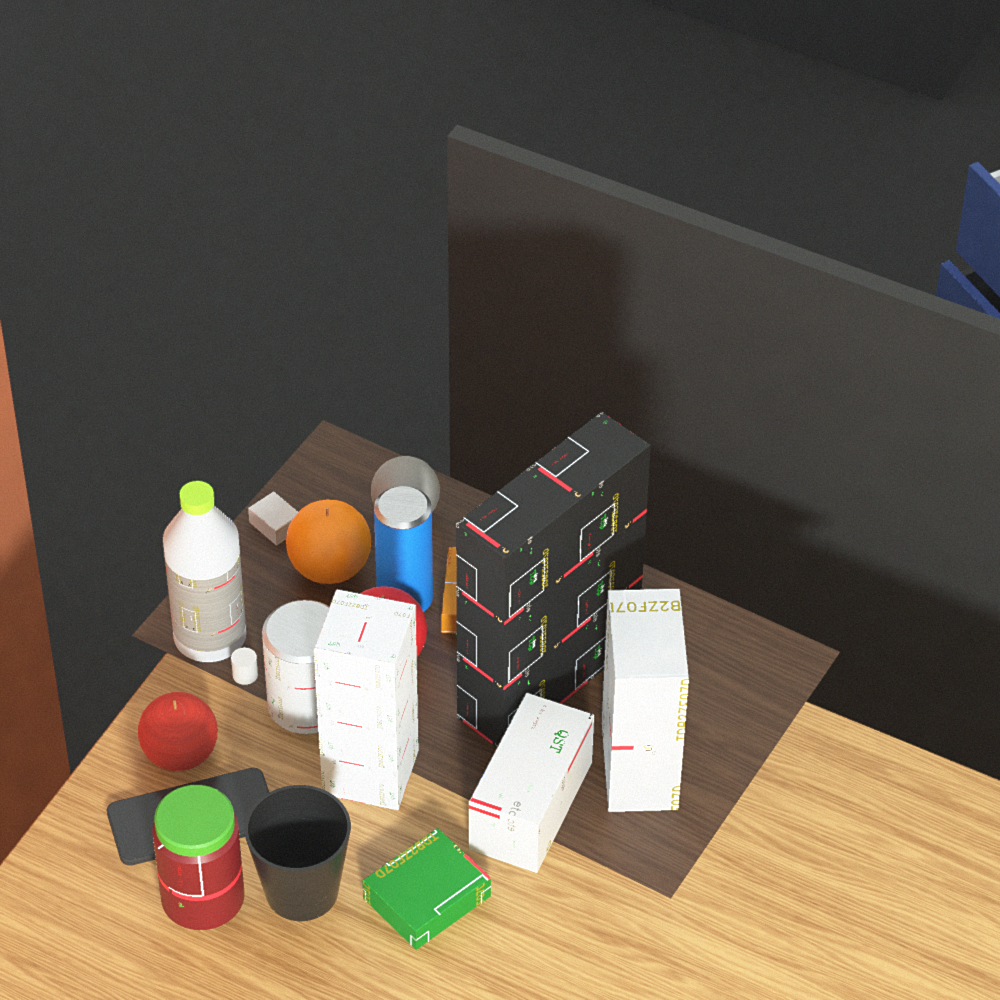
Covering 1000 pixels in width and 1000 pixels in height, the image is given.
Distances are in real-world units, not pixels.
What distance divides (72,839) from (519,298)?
31.16 inches

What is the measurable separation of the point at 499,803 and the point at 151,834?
0.315 m

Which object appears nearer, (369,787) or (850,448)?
(369,787)

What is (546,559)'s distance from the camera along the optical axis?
273.3 centimetres

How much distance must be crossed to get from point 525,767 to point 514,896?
113 mm

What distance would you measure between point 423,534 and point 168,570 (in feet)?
0.772

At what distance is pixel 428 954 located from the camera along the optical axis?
8.945 ft

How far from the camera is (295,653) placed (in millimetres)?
2809

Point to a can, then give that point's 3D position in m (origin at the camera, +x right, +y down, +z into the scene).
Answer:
(293, 664), at (-0.184, 0.146, 2.809)

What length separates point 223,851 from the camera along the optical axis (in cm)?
267.0

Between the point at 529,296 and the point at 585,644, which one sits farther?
the point at 529,296

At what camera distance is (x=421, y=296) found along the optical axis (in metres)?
4.347

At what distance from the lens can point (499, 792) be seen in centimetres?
275.5

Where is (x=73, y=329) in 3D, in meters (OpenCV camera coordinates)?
(-0.581, -0.232, 4.300)

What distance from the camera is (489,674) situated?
2.809 m

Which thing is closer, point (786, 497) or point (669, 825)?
point (669, 825)

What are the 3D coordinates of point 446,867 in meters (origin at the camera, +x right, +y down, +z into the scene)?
(-0.047, 0.320, 2.752)

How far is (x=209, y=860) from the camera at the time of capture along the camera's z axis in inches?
104.91
